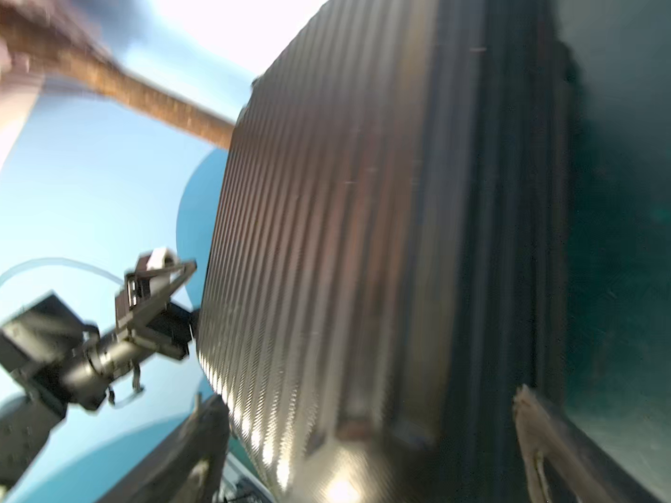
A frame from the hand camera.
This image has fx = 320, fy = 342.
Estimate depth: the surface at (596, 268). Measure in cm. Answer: 23.5
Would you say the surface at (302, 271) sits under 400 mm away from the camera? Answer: Yes.
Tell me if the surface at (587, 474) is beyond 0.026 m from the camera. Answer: Yes.
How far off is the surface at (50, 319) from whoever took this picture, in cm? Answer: 39.7
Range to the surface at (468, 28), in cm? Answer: 13.1
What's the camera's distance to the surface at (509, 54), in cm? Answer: 13.6
